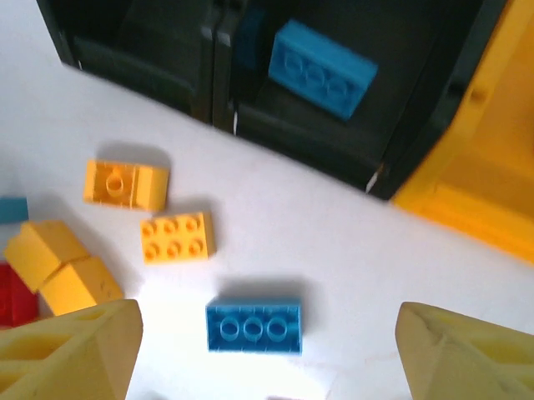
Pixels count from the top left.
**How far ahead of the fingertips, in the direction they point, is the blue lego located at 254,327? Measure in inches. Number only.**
3.5

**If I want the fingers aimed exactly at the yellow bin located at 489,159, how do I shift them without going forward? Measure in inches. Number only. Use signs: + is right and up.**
[+5.7, +0.0]

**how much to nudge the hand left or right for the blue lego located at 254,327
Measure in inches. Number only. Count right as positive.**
-0.4

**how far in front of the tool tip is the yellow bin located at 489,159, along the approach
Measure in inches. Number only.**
5.3

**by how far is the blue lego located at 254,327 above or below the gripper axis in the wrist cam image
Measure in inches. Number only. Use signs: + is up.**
-4.1

